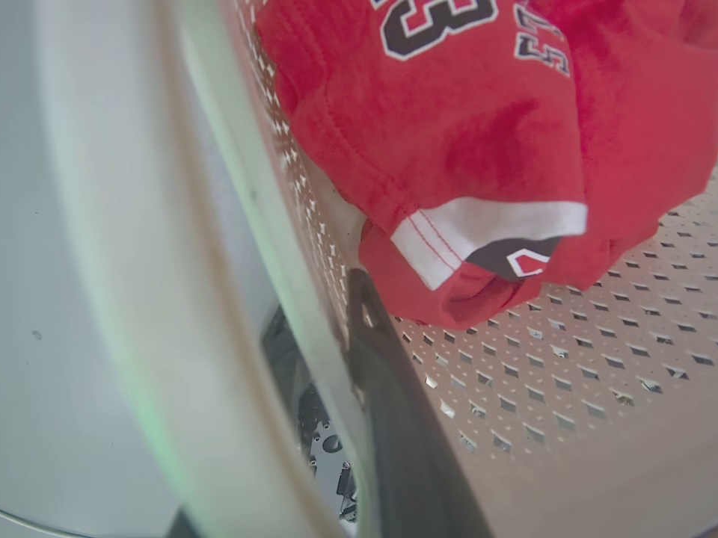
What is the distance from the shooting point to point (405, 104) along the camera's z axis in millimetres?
131

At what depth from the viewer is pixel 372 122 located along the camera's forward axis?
0.447ft

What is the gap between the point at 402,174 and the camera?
0.14 m

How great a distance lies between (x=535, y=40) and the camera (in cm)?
11.7

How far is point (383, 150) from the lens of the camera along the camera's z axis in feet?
0.46
